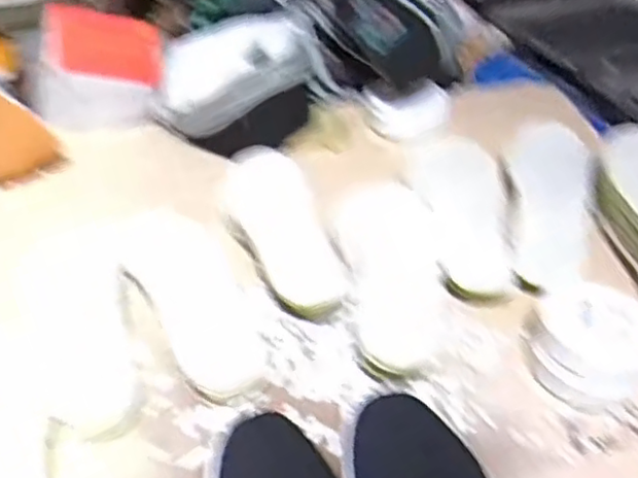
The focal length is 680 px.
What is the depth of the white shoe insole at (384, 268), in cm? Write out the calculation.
Endpoints: (377, 183), (412, 376)
Physical size ~ 19.4 cm
Apparent size = sqrt((412 - 377)**2 + (376 - 183)**2) = 196 px
Distance from the camera = focal length * physical size / apparent size = 680 * 19.4 / 196 = 67.3 cm
